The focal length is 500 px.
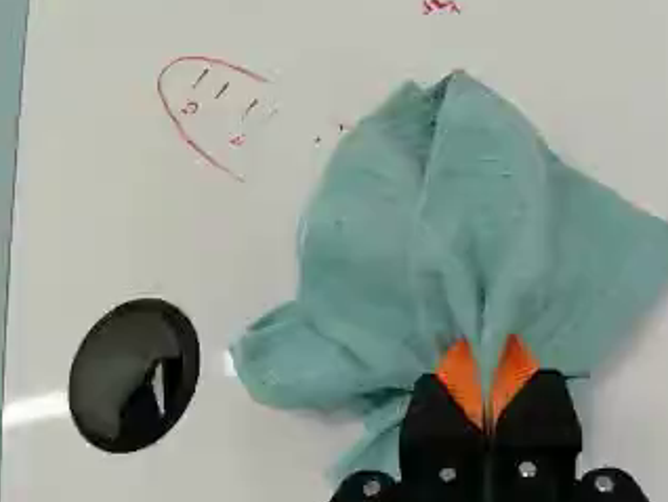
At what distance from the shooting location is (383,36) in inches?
13.09

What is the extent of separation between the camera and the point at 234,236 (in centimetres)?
32.9

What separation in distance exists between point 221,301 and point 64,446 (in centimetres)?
11.2

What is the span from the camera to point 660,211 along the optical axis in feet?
0.729

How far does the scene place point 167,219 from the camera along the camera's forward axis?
0.352 metres

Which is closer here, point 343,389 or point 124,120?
point 343,389

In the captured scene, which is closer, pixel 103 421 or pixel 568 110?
pixel 568 110

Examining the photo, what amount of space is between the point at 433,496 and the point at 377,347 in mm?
91

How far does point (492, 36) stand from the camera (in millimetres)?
298

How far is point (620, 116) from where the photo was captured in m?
0.247

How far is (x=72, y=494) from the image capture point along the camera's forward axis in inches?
12.08

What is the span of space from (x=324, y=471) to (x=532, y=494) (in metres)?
0.156

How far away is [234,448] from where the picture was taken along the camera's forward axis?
27.7 cm

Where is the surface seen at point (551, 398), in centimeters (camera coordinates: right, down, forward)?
(6.3, 4.4, 13.7)

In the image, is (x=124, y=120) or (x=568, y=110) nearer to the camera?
(x=568, y=110)

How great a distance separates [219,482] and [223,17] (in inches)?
11.95

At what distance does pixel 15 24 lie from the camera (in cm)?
198.3

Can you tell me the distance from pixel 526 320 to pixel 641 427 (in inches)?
3.36

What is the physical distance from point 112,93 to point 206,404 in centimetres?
23.8

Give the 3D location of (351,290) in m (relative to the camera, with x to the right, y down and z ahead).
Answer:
(0.008, 0.017, 0.216)

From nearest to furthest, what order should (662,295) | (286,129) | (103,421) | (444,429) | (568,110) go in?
(444,429)
(662,295)
(568,110)
(103,421)
(286,129)

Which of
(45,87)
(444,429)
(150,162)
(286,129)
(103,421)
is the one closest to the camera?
(444,429)

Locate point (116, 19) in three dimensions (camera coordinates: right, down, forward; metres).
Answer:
(-0.151, -0.169, 0.435)
